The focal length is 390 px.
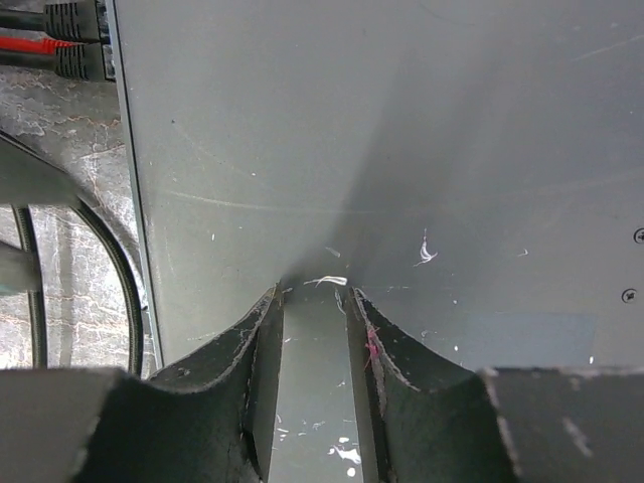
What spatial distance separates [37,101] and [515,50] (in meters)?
0.203

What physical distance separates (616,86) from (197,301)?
0.168 m

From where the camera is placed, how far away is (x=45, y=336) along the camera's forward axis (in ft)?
0.693

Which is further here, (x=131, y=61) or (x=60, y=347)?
(x=60, y=347)

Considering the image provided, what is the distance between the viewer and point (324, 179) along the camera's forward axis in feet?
0.468

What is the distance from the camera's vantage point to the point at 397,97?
134 mm

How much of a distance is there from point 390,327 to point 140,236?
4.06 inches

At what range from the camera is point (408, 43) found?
13.0cm

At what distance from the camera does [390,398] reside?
0.063m

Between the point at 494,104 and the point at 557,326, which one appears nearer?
the point at 494,104

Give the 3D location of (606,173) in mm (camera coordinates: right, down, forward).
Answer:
(101, -24, 137)

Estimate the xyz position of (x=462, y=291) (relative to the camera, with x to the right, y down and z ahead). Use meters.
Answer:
(0.055, 0.019, 0.151)

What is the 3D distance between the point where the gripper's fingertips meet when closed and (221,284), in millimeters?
38

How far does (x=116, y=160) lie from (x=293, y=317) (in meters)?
0.115

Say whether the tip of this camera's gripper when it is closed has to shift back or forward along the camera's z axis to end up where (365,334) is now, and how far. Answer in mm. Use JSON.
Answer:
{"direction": "back", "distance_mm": 50}

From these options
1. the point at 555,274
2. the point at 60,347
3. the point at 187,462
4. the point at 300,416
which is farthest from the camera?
the point at 60,347

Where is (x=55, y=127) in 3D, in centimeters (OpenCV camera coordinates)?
(-12.5, -5.4, 18.4)

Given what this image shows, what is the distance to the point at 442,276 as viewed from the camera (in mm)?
150

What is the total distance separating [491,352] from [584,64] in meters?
0.109

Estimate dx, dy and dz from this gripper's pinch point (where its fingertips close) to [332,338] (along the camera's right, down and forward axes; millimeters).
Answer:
(7, 18, 10)

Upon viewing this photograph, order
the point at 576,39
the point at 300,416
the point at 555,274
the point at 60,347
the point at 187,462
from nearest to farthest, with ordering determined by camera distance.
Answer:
1. the point at 187,462
2. the point at 576,39
3. the point at 555,274
4. the point at 300,416
5. the point at 60,347

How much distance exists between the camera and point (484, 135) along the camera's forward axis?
136mm

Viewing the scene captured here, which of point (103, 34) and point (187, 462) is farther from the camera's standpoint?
point (103, 34)

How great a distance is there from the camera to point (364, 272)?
151mm

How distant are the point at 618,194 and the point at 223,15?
0.151 m

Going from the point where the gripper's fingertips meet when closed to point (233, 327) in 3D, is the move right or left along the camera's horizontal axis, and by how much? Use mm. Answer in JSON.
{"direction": "left", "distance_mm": 21}

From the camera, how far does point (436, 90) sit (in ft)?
0.436
